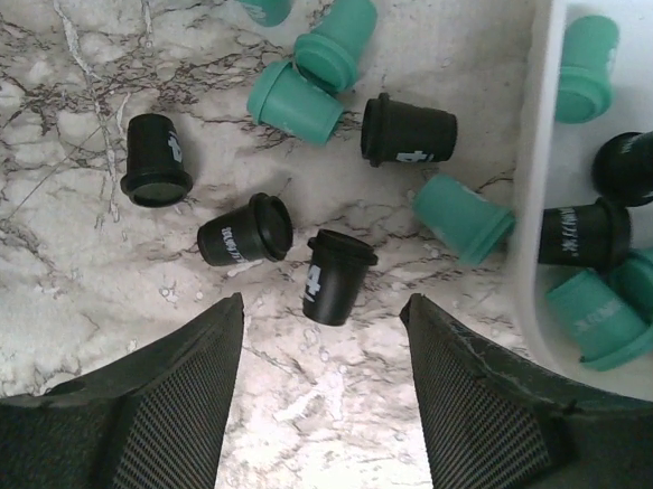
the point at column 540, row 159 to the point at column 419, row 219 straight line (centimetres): 7.9
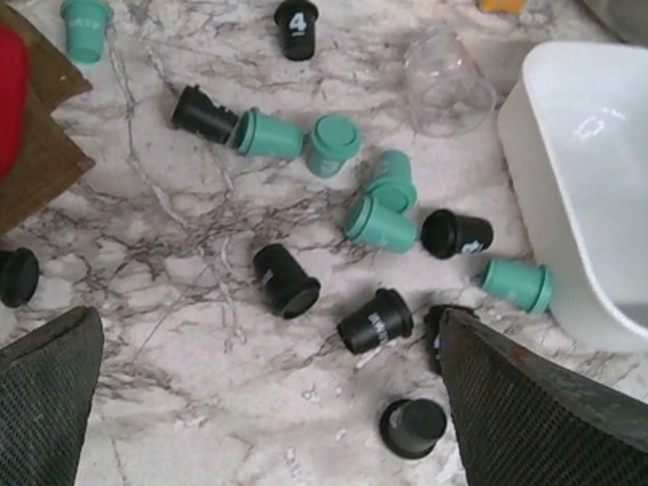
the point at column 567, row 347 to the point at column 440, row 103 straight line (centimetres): 21.5
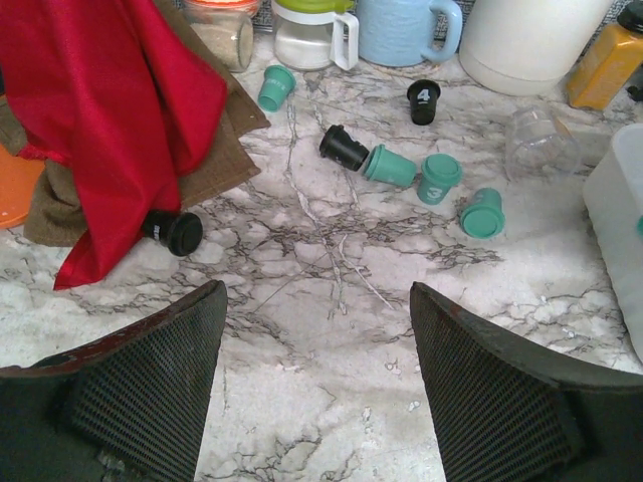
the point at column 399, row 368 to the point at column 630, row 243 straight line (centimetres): 20.9
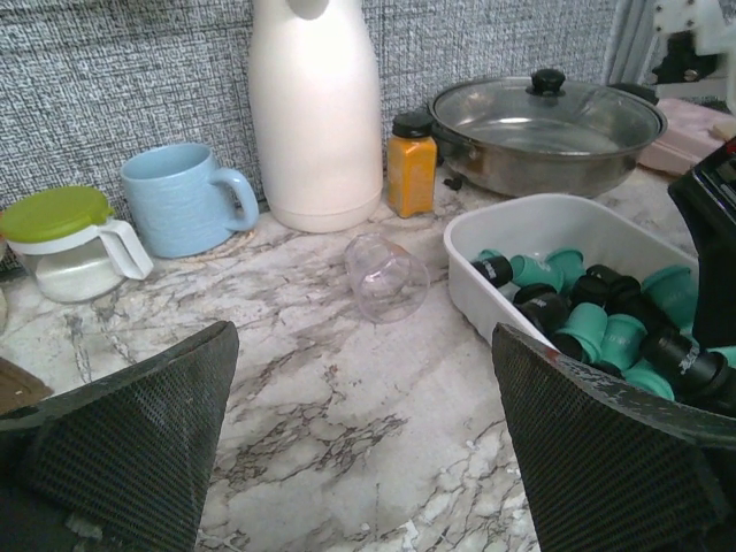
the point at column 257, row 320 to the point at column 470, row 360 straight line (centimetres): 18.4
